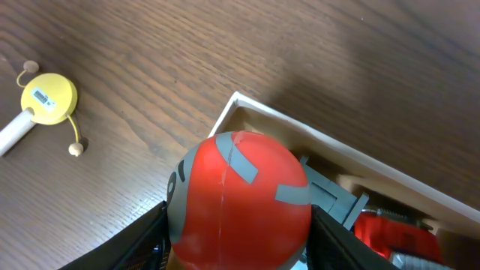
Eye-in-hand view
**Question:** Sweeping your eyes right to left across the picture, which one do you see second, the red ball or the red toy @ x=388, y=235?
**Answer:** the red ball

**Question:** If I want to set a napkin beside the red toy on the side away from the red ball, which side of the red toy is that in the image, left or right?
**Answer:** right

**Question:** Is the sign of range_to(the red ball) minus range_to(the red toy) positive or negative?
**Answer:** negative

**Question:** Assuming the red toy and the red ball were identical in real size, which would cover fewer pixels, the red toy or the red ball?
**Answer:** the red toy

